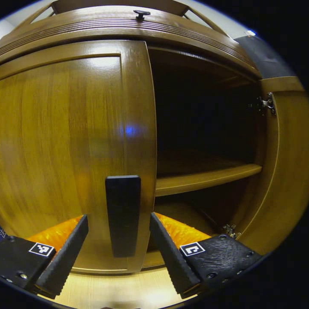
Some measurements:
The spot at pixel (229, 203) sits 327 mm from the camera.
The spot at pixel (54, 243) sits 63 mm from the camera.
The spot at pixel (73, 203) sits 128 mm from the camera.
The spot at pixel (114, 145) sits 126 mm from the camera.
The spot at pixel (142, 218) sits 145 mm from the camera.
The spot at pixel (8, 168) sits 92 mm from the camera.
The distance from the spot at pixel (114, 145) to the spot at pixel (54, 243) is 114 mm.
